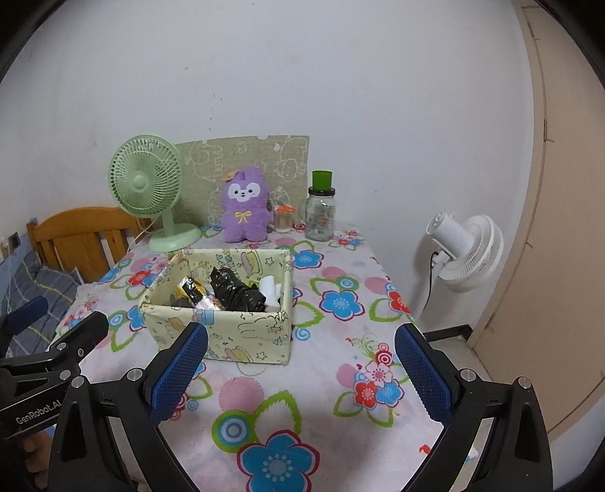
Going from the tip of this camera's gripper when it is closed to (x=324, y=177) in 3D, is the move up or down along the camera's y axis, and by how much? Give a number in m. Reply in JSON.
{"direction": "up", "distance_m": 0.244}

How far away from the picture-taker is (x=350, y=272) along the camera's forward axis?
0.504m

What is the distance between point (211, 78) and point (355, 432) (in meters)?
0.866

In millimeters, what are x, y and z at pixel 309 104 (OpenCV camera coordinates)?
(26, -460, 581)

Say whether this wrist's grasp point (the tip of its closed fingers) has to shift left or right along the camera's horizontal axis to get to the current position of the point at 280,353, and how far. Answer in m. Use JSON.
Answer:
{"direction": "left", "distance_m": 0.026}

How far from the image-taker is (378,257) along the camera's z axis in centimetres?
84.6

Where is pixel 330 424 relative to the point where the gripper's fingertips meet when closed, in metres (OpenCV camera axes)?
(0.033, 0.154, 0.089)

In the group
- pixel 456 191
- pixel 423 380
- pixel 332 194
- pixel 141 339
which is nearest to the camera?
pixel 423 380

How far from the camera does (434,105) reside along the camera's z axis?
0.574 meters

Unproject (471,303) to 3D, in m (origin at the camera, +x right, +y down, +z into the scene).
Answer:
(0.970, 0.249, 1.045)

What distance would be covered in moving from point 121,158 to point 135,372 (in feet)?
1.892

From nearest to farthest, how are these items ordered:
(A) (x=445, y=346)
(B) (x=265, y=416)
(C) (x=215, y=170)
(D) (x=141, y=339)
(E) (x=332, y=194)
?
1. (B) (x=265, y=416)
2. (D) (x=141, y=339)
3. (E) (x=332, y=194)
4. (C) (x=215, y=170)
5. (A) (x=445, y=346)

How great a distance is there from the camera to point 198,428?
7.85 inches

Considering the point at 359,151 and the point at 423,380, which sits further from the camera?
the point at 359,151

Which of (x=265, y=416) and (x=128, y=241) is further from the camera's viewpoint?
(x=128, y=241)

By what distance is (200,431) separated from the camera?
19.7cm

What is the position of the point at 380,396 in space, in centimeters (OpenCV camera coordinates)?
(10.2, 17.5, 24.8)

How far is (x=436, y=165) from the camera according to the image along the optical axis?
682 mm

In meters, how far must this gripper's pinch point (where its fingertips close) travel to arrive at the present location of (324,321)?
0.256

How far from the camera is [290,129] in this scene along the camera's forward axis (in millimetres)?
617

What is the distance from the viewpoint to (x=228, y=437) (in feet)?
0.645

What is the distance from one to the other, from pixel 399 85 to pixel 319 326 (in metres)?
0.749

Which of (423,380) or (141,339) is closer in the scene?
(423,380)

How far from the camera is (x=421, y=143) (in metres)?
0.645

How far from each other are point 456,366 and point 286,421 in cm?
126.2

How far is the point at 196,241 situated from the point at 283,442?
1.905 feet

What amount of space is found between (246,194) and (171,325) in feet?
1.466
